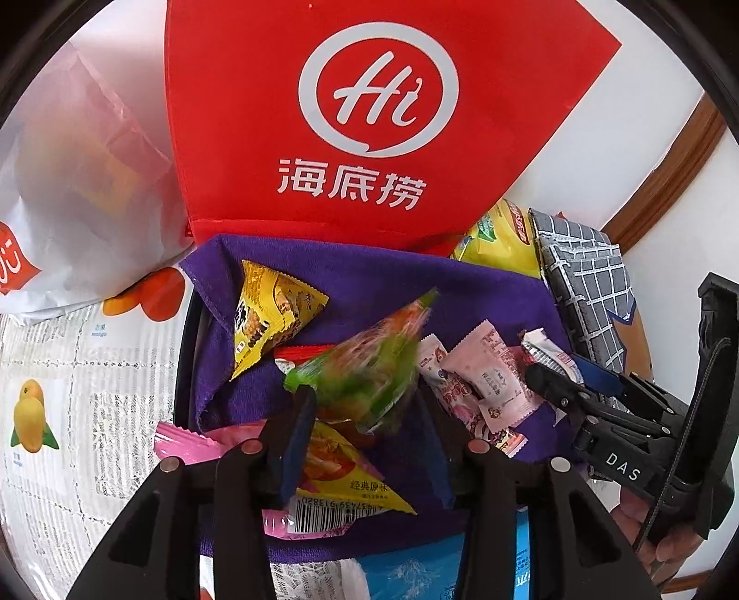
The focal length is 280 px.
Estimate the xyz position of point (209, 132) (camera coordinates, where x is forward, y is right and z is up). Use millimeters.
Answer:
(113, -84, 103)

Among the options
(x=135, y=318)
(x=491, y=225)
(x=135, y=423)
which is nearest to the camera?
(x=135, y=423)

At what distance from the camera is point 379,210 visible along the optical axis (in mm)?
189

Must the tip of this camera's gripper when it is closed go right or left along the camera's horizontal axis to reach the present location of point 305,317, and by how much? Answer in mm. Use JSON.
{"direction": "left", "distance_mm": 39}

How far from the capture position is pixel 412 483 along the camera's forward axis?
0.570 ft

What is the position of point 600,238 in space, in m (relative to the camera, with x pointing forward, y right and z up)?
(0.328, 0.384, 0.134)

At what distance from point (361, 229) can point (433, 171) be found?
0.225 ft

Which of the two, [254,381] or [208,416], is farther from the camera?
[254,381]

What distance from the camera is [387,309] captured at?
0.232 metres

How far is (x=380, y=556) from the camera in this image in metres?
0.113

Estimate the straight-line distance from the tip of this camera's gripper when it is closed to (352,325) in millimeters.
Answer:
94

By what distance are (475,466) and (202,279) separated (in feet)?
0.600

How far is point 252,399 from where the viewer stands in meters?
0.172

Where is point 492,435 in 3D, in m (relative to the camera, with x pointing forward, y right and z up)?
(0.181, 0.094, -0.084)

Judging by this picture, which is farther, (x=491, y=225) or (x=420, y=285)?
(x=491, y=225)

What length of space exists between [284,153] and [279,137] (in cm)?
1.1

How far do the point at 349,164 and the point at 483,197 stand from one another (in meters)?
0.102

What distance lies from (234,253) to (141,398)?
0.418 feet

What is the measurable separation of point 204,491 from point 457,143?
0.667ft

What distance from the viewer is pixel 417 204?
0.186 metres

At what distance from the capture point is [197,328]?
0.542 ft

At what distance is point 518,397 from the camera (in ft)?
0.592

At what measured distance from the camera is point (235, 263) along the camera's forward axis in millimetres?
191

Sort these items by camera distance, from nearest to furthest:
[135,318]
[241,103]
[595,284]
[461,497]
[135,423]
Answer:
[461,497] → [241,103] → [135,423] → [135,318] → [595,284]

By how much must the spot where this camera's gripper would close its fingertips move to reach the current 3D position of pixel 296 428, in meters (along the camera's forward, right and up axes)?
(-0.043, -0.022, -0.001)

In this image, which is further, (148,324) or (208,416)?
(148,324)

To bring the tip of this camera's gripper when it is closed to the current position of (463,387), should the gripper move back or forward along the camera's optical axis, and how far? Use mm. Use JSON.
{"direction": "forward", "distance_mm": 63}
